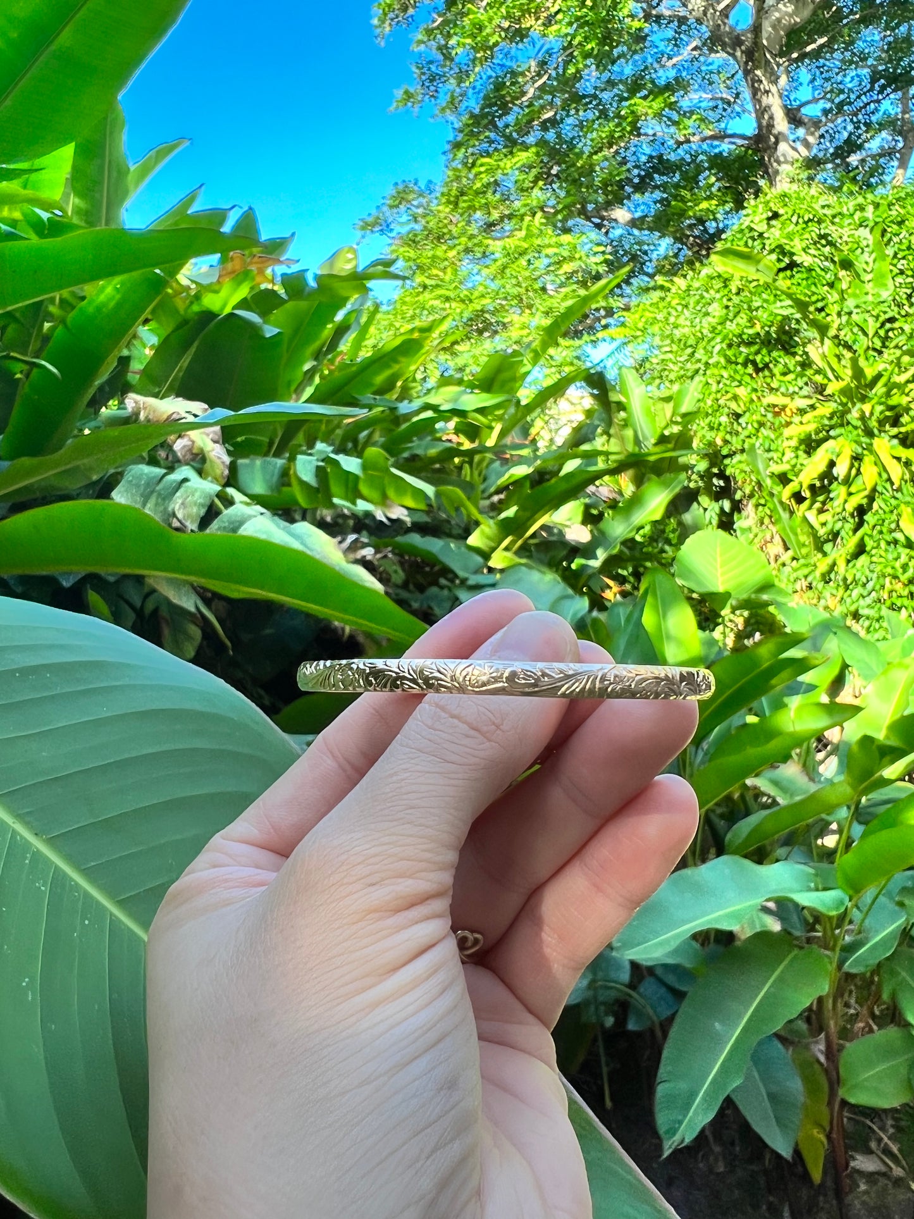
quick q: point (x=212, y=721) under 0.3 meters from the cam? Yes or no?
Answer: yes
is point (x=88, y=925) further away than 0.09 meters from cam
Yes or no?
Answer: yes
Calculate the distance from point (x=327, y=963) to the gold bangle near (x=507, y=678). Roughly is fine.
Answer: 0.05 meters
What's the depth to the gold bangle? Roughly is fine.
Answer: 0.18 meters
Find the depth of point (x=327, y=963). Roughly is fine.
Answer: 0.17 meters
